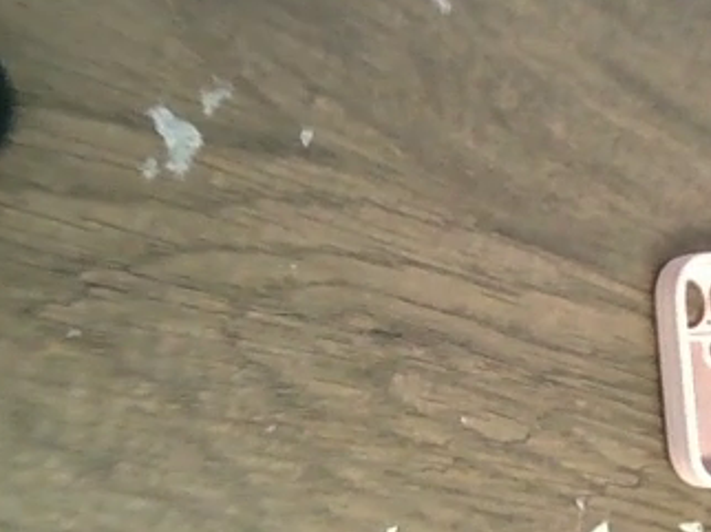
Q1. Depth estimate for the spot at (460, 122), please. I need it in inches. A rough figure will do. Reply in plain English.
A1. Seen from the camera, the spot at (460, 122) lies at a depth of 10 inches.

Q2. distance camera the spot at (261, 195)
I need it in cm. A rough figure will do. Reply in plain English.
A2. From the viewpoint of this photo, the spot at (261, 195) is 22 centimeters away.

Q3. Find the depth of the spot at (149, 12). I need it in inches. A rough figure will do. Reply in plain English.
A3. The distance between the lens and the spot at (149, 12) is 8 inches.

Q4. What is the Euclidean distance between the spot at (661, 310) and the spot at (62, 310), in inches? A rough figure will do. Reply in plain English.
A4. The spot at (661, 310) and the spot at (62, 310) sit about 7 inches from each other.

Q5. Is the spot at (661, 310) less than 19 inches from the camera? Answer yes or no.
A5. yes

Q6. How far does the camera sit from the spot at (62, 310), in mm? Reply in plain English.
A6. The distance between the lens and the spot at (62, 310) is 197 millimeters.

